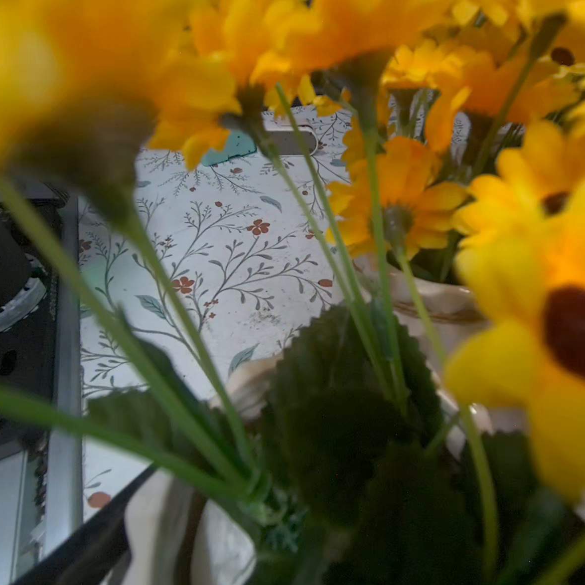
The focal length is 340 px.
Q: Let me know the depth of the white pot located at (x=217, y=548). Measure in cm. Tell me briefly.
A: 7.2cm.
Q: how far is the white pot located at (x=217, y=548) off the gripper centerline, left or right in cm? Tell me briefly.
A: Roughly 2.7cm to the left.
